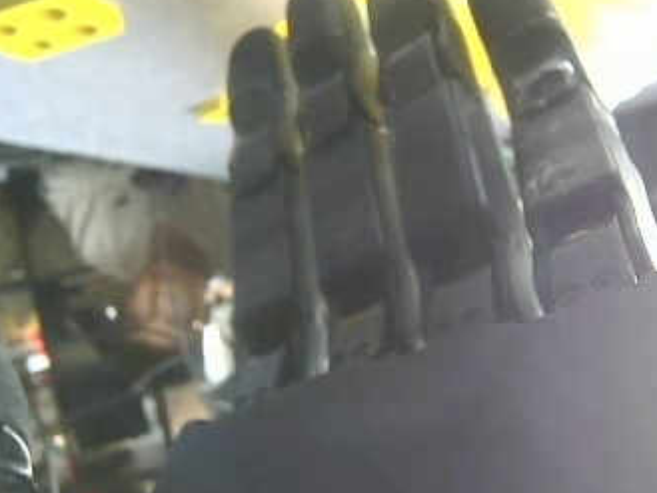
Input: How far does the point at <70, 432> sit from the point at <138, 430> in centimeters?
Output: 10.9cm.
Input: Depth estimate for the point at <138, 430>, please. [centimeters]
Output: 109.9cm.
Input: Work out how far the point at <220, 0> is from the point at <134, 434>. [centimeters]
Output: 99.4cm.
